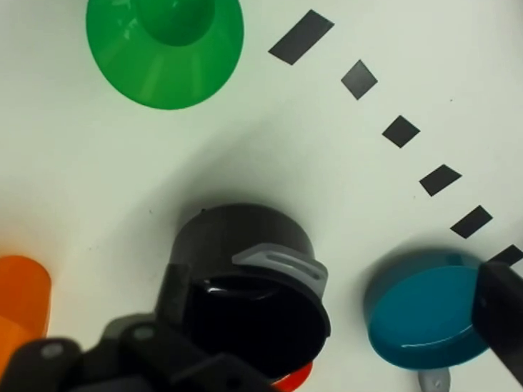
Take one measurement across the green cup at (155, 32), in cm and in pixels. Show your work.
Real size: about 7.7 cm
Opposite edges: (86, 32), (243, 32)
Size in the image = 243 - 86 = 157 px
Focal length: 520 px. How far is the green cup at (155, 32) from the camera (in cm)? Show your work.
Depth = focal length * real size / size in the image = 520 * 7.7 / 157 = 25.5 cm
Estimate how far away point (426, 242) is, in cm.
40.9
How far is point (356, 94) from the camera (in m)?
0.349
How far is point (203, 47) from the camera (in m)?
0.258
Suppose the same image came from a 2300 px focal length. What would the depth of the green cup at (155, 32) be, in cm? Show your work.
Depth = focal length * real size / size in the image = 2300 * 7.7 / 157 = 112.8 cm
